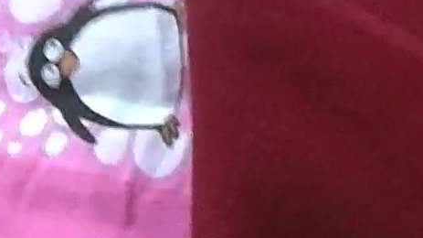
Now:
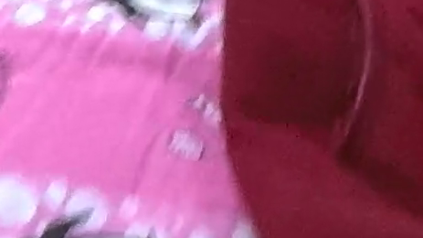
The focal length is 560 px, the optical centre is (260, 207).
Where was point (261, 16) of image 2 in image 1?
[249, 148]
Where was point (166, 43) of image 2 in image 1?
[124, 170]
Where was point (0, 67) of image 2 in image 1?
out of view
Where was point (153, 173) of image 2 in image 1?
out of view
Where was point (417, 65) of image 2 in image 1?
out of view
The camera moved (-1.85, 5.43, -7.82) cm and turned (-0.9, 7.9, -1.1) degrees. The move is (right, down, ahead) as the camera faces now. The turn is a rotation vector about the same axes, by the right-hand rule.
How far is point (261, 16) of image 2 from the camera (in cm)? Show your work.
Match in image 1: (249, 148)
Lens distortion: too large to triangulate
Depth by eye ≈ 19.3 cm
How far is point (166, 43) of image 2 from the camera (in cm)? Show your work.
Match in image 1: (124, 170)
Lens distortion: too large to triangulate
Depth by eye ≈ 22.2 cm
